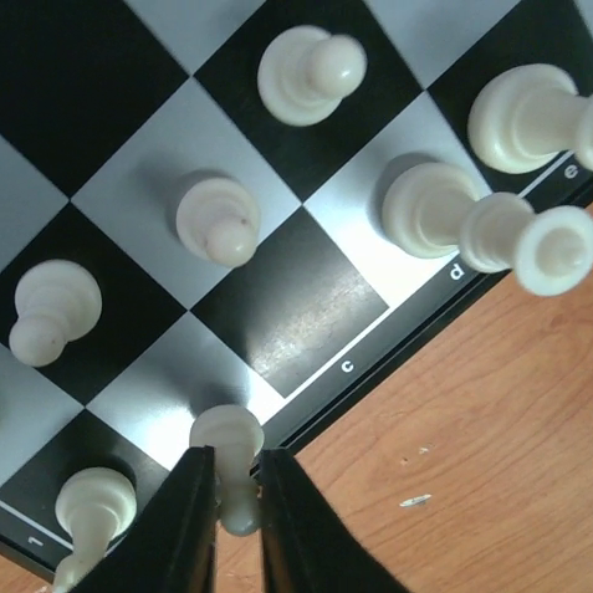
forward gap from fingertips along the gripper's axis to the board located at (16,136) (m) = 0.017
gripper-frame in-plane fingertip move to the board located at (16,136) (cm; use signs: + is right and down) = (-4.0, -6.2)
